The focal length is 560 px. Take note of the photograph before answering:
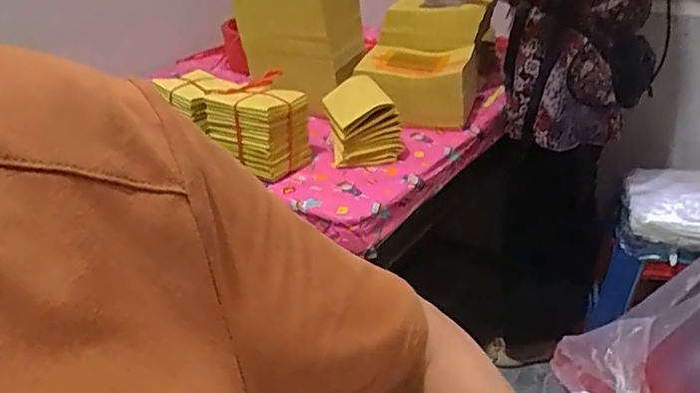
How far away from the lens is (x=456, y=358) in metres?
0.317

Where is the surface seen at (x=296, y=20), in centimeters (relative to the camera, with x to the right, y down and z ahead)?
(-11.5, -38.0, 121.7)

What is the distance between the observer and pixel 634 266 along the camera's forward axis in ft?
4.640

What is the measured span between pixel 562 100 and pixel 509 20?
0.520 meters

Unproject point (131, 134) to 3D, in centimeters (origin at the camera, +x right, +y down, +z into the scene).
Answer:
(-7.5, -2.1, 19.4)

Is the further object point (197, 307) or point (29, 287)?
point (197, 307)

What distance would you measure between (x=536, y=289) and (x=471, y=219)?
300mm

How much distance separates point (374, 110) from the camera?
1068mm

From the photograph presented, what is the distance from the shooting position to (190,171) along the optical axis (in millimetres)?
206

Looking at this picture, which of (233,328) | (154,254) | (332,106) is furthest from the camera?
(332,106)

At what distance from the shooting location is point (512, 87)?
1.258 metres

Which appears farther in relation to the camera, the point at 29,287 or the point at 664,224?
the point at 664,224

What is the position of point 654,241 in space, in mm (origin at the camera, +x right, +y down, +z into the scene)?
(718, 107, 1330)

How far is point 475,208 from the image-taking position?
1839mm

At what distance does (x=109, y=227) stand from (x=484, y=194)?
5.539 ft

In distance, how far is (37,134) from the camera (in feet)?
0.574

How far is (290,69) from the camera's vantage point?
1277mm

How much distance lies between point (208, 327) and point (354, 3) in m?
1.120

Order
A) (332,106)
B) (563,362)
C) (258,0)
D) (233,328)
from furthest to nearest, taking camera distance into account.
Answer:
1. (258,0)
2. (332,106)
3. (563,362)
4. (233,328)

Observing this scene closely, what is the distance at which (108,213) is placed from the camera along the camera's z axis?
183mm

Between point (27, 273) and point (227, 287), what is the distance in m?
0.069

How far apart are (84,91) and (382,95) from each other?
0.932 metres

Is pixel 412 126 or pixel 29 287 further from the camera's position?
pixel 412 126
